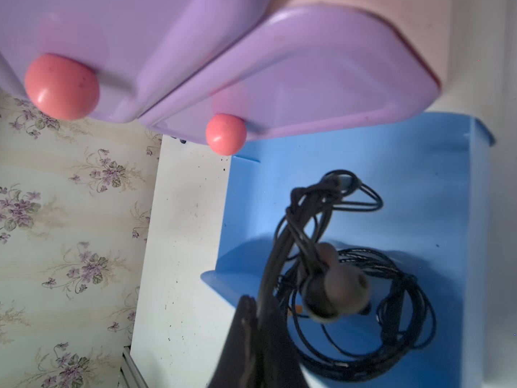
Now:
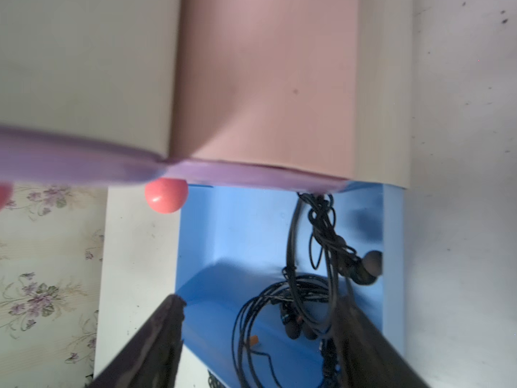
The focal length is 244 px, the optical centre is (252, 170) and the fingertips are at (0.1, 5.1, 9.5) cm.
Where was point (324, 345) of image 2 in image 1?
[382, 312]
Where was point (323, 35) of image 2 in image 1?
out of view
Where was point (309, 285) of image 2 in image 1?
[366, 259]
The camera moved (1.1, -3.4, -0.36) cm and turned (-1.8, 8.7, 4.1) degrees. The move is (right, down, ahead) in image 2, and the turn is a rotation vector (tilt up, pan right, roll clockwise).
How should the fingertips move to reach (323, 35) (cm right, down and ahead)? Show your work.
Same point in image 1: out of view, so can't triangulate
Estimated depth ≈ 7.9 cm
Right of the camera ≈ 2.3 cm
Down from the camera ≈ -4.1 cm
Offset = (right, down, depth) - fingertips = (2.3, -4.1, 7.9) - (0.1, 5.1, 9.5) = (2.2, -9.2, -1.6) cm
Between the fingers? no
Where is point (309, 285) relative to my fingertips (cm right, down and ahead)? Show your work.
Same point in image 1: (366, 259)
Lens distortion: small
With the camera's turn undone = (366, 259) rotated by (1.8, -8.7, -4.1) degrees = (328, 239)
Disparity in y = 239 - 285 = -46 px
Pixels from centre = 239 - 170 = 69 px
Depth = (focal length * move down - pixels from centre * move ahead) / disparity = (244 * (-3.4) - 69 * (-0.36)) / (-46) = (-829.6 - (-24.84)) / (-46) = -804.76 / (-46) = 17.5 cm
Right of the camera ≈ 4.1 cm
Down from the camera ≈ 7.7 cm
Offset = (right, down, depth) - fingertips = (4.1, 7.7, 17.5) - (0.1, 5.1, 9.5) = (4.0, 2.6, 8.0) cm
Between the fingers? no
